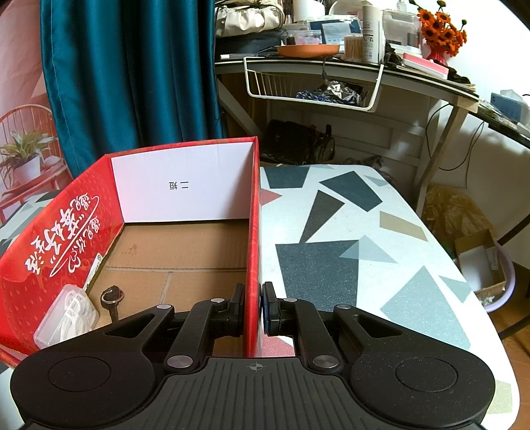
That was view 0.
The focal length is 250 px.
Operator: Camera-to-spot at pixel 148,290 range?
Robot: 10.4 inches.
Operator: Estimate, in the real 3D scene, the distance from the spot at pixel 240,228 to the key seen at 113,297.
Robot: 7.5 inches.
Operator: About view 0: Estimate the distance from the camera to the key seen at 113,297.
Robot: 9.2 inches.
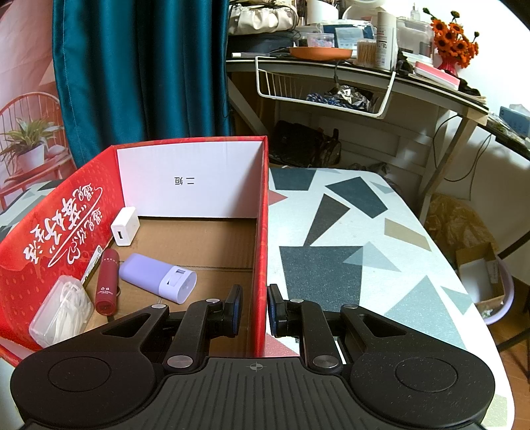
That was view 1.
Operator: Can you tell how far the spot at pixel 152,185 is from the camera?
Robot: 13.0 inches.
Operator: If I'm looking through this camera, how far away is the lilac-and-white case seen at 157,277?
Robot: 9.7 inches.
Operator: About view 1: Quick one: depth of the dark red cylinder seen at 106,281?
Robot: 9.1 inches.
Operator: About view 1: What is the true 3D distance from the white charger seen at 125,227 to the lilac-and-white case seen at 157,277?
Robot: 4.0 inches.
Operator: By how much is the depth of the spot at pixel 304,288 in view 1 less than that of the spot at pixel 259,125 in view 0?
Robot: 29.1 inches.
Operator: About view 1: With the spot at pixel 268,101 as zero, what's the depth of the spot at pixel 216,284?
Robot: -28.5 inches.
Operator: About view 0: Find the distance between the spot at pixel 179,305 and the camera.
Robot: 9.3 inches.
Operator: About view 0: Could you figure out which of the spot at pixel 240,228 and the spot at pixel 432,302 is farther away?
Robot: The spot at pixel 240,228.
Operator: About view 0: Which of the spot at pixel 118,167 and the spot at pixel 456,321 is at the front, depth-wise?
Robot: The spot at pixel 456,321.
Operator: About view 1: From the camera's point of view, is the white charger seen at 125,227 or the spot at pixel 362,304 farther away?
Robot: The white charger seen at 125,227.
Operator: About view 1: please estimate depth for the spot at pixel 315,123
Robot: 41.2 inches.
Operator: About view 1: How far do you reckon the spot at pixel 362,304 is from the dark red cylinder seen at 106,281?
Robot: 11.2 inches.
